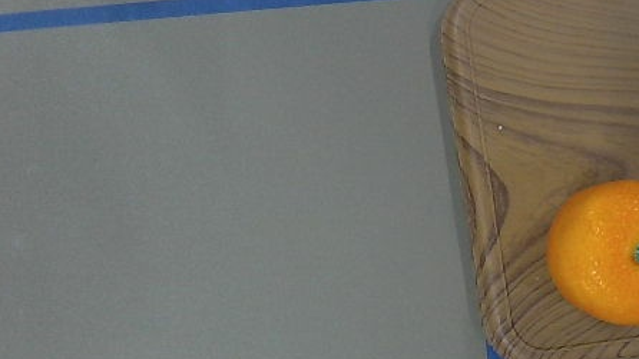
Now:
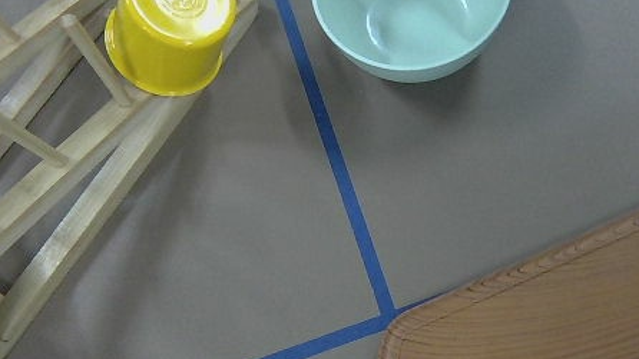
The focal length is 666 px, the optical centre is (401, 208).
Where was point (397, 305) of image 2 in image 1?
out of view
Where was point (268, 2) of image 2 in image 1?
out of view
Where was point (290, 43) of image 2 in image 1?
out of view
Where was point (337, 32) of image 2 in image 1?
out of view
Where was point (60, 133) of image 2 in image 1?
out of view
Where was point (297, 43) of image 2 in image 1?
out of view
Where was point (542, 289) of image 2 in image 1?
out of view
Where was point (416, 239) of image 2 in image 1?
out of view
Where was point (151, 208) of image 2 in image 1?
out of view
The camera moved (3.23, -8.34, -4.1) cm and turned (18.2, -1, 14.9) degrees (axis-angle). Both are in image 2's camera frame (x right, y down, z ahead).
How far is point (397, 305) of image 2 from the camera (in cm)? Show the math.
Match in image 1: out of view, so can't triangulate
Depth ≈ 43.5 cm
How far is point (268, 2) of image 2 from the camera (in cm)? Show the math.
Match in image 1: out of view, so can't triangulate
Depth ≈ 51.4 cm
